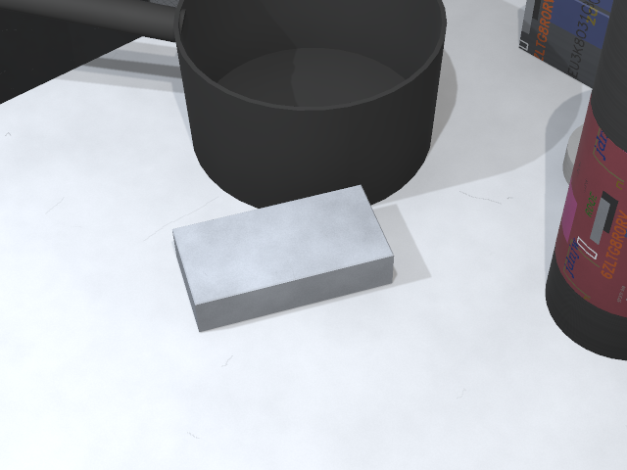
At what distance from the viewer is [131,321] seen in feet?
2.178

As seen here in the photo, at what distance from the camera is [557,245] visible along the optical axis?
0.635m

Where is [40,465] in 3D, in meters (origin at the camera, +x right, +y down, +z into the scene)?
(-0.147, 0.124, 0.602)

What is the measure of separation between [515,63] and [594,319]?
253 millimetres

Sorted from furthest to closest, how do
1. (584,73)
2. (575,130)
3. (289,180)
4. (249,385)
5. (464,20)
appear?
(464,20) > (584,73) > (575,130) > (289,180) > (249,385)

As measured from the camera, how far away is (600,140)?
0.548 m

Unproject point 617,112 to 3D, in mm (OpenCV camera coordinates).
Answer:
(143, -58, 526)

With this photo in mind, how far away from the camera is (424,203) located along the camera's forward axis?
28.47 inches

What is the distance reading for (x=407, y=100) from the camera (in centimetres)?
66.8

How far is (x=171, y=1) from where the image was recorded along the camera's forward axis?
6.246ft

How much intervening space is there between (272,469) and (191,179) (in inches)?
8.73

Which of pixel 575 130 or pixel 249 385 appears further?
pixel 575 130

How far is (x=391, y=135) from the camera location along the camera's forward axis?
68.1cm

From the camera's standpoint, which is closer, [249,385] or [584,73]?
[249,385]

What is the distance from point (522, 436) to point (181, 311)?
211mm

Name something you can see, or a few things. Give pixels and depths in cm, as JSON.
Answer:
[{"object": "pot", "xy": [293, 73], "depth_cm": 80.0}]

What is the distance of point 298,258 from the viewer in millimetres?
658

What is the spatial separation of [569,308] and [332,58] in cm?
27.6
